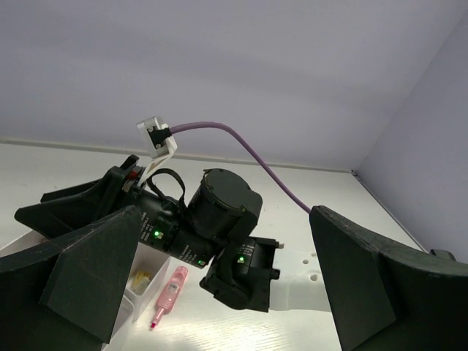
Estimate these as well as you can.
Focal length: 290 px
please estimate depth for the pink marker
About 442mm.
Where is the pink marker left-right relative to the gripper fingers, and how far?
Left 102mm.
